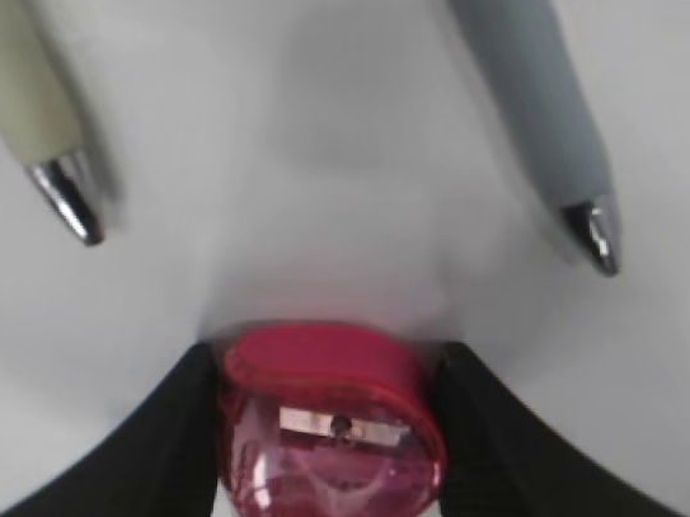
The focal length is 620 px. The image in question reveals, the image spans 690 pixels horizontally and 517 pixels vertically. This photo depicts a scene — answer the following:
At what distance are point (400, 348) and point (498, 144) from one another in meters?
0.040

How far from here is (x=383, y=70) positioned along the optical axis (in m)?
0.097

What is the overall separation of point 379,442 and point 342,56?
6.2 centimetres

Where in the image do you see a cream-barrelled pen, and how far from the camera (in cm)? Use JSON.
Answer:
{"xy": [17, 92], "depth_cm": 9.0}

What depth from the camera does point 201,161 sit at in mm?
104

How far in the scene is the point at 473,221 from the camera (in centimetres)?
10.8

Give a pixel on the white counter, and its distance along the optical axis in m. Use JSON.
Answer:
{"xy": [304, 141], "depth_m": 0.102}

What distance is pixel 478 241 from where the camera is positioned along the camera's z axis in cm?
11.0

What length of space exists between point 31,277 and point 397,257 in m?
0.068

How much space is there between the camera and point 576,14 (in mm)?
93

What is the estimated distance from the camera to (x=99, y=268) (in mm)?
114

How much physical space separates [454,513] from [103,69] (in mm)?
89

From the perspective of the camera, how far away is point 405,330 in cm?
11.8

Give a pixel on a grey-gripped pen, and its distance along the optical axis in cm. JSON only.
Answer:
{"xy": [531, 103], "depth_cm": 8.9}

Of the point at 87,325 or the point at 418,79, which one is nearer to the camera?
the point at 418,79

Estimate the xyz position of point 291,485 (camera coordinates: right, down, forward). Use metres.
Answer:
(-0.009, 0.037, 0.104)

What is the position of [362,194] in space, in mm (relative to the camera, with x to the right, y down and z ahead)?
(3, -11, 106)

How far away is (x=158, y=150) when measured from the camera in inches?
4.07

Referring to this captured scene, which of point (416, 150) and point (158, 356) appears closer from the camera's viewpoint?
point (416, 150)

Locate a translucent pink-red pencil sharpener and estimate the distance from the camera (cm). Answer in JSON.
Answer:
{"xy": [331, 433], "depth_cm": 10.2}
